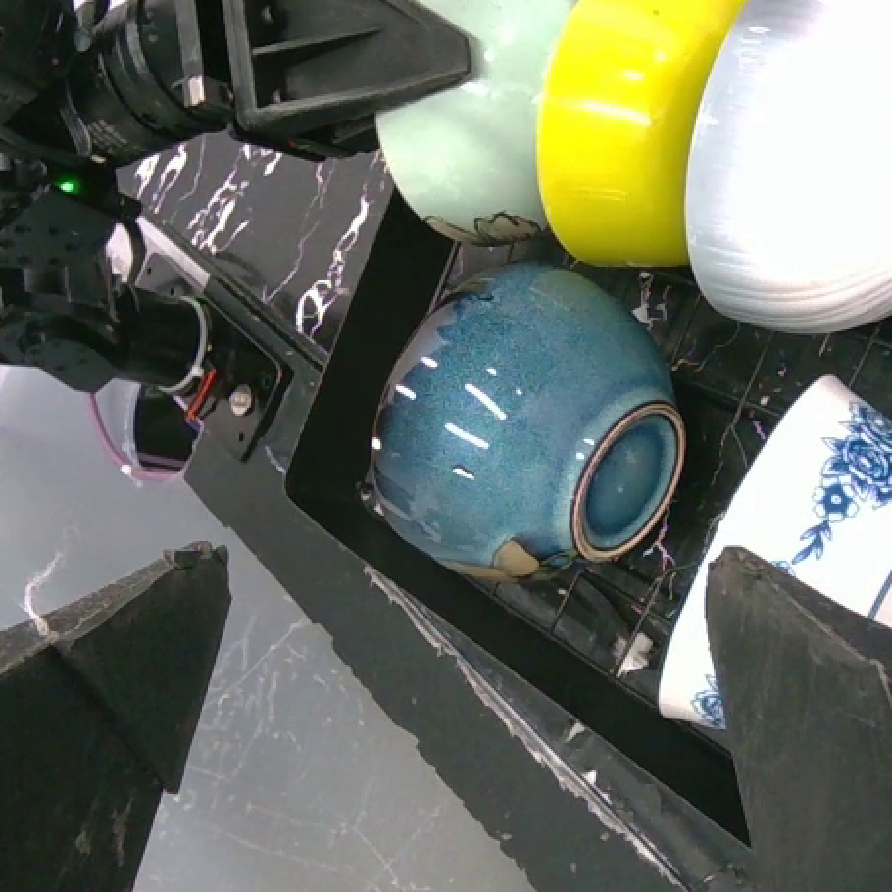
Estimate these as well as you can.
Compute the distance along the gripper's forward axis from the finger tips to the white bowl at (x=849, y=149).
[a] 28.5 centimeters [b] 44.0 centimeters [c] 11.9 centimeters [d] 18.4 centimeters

c

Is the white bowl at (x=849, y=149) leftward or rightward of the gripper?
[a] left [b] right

b

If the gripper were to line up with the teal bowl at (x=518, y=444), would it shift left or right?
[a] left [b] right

b

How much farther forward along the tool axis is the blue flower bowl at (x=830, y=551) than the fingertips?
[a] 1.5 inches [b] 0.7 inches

a

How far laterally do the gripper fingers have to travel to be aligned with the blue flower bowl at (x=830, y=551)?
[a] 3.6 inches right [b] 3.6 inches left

a

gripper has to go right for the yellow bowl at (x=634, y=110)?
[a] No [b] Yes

b

